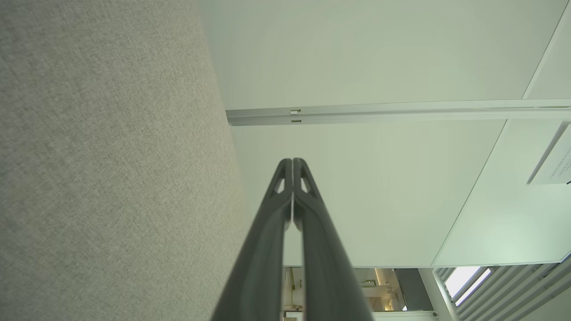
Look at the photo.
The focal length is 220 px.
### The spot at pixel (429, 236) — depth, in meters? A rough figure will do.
~1.10 meters

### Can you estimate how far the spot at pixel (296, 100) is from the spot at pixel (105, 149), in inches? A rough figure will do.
~24 inches

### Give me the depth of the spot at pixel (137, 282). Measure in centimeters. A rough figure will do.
~18 centimeters

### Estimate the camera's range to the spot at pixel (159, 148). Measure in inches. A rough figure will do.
~8 inches

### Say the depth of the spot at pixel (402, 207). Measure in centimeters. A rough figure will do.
~100 centimeters

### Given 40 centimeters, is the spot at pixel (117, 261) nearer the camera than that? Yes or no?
yes

